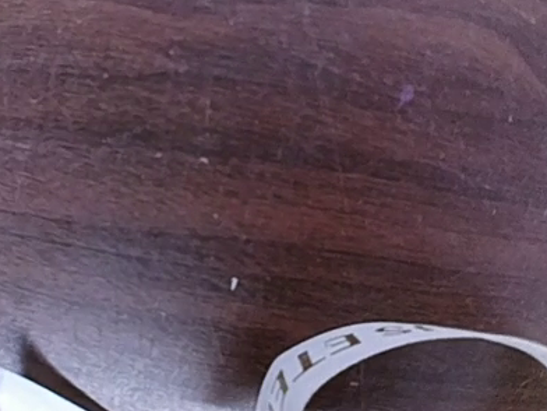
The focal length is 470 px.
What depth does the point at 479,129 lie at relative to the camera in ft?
0.335

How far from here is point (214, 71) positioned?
102mm

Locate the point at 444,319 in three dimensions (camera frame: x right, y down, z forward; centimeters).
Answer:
(4.1, 2.7, 10.7)

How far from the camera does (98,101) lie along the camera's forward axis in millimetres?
103

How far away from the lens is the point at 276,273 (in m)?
0.106

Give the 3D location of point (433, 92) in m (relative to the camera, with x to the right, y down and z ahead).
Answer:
(0.036, -0.025, 0.102)

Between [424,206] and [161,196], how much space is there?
0.060 m

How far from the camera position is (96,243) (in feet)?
0.348

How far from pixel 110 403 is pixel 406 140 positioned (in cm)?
9.7

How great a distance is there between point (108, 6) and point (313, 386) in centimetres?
10.2

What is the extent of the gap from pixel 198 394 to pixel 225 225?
0.043 m

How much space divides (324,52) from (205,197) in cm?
4.2

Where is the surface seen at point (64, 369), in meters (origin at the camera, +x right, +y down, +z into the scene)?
(-0.054, 0.042, 0.110)

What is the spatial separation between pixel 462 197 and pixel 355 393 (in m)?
0.053

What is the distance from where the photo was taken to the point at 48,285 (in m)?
0.107

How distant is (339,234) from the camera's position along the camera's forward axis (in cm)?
10.5

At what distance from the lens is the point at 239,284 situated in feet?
0.349

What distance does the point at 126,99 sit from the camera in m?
0.103
